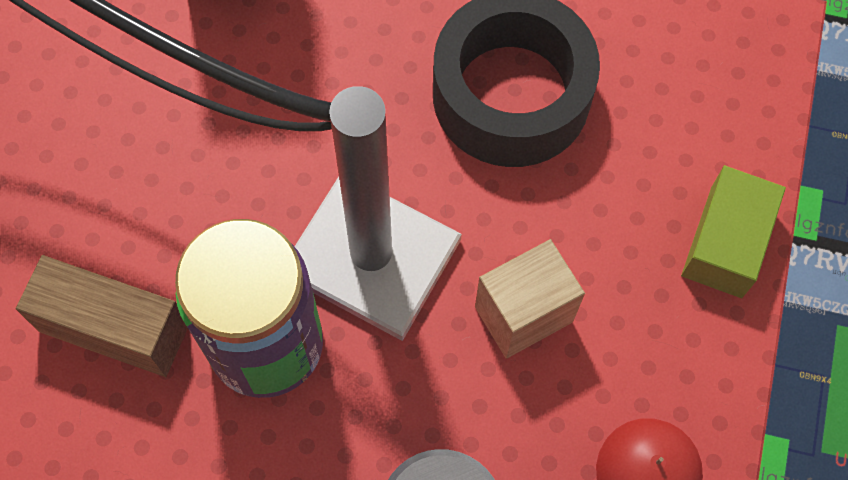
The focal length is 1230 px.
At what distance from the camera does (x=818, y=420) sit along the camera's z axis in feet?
5.518

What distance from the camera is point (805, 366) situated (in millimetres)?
1708

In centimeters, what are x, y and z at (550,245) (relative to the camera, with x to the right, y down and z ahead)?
(7.8, 0.3, 75.7)

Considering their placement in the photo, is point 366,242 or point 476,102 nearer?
point 366,242

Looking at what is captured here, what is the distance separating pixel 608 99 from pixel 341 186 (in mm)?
256

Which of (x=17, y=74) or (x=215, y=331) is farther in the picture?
(x=17, y=74)

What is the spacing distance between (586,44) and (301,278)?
27.5cm

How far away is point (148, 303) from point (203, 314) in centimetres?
10.2

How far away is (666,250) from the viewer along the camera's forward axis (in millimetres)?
823

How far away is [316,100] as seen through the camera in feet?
2.085

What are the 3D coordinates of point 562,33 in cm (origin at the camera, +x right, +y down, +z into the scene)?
(9.3, -13.8, 82.5)

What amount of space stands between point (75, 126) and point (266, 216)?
15.0 cm

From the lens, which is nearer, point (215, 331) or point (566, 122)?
point (215, 331)

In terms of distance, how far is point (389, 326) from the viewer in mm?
788

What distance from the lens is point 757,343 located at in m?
0.801

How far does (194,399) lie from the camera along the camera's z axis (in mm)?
785

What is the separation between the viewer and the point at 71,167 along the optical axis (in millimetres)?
841
